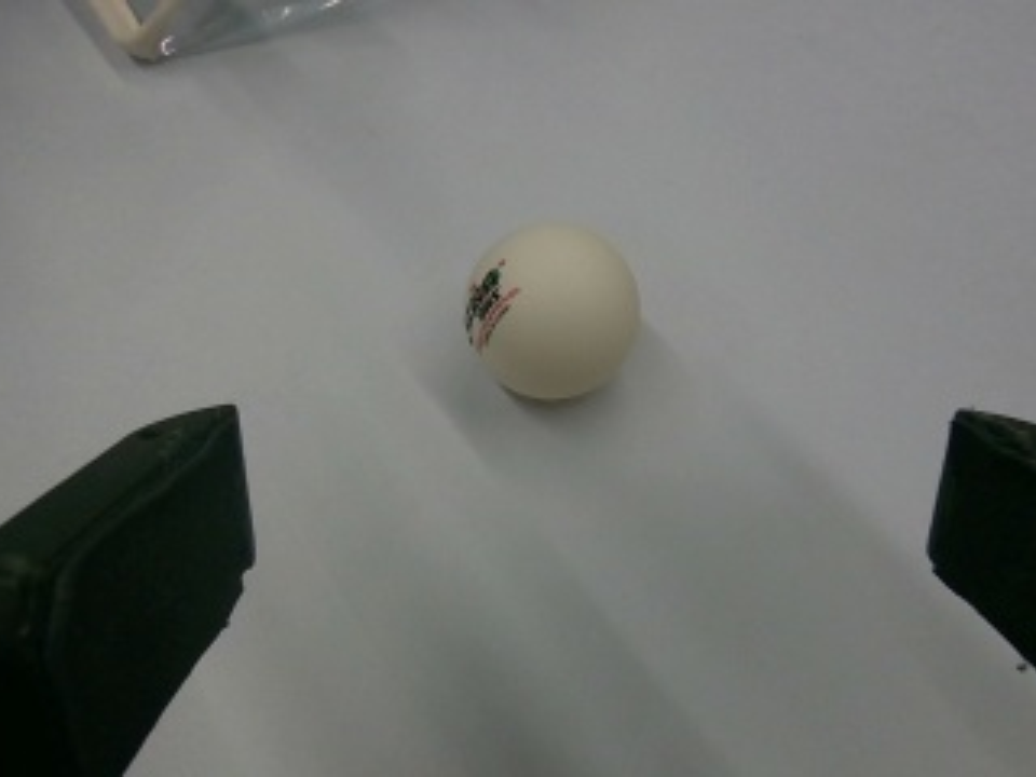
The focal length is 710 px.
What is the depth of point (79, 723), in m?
0.057
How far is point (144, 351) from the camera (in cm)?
17.1
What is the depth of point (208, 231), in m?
0.191
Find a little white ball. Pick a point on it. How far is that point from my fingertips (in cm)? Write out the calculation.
Where the fingertips would meet: at (585, 428), depth ≈ 11.2 cm
Little white ball: at (551, 309), depth ≈ 14.3 cm
Ahead = object depth - fingertip depth = 14.3 - 11.2 = 3.1 cm
Right of the fingertips ≈ -0.4 cm
Down from the fingertips ≈ -2.2 cm
Distance = √(ahead² + right² + down²) = √(3.1² + (-0.4)² + (-2.2)²) = 3.8 cm
